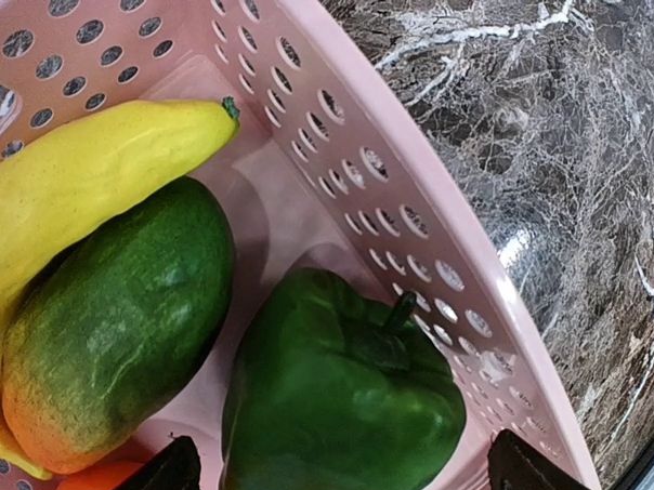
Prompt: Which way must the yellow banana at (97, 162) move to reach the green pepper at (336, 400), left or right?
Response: right

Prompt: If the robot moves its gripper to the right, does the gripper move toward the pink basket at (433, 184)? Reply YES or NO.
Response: YES

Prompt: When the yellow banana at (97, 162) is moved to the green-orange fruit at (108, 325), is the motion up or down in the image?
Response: down

